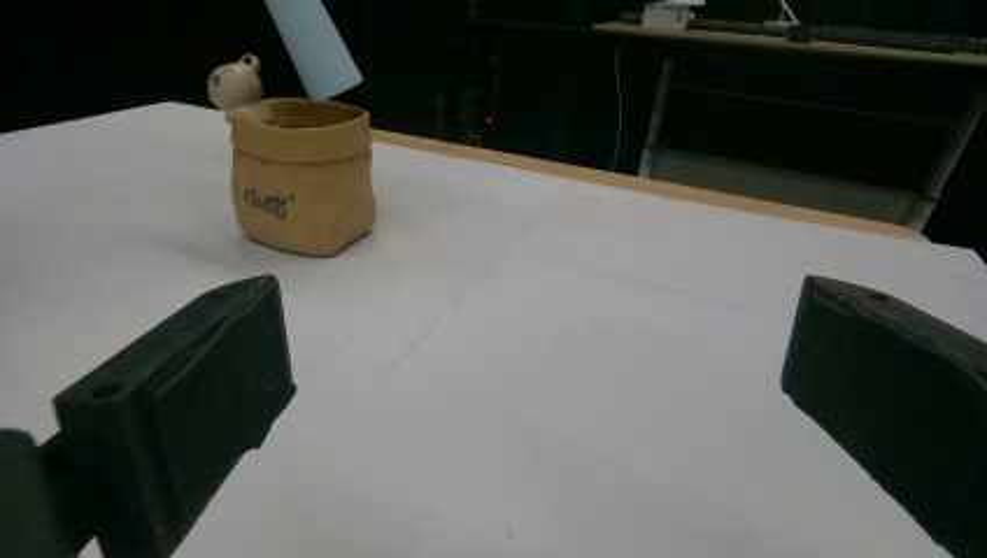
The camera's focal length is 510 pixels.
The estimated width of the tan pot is 7.7 centimetres.
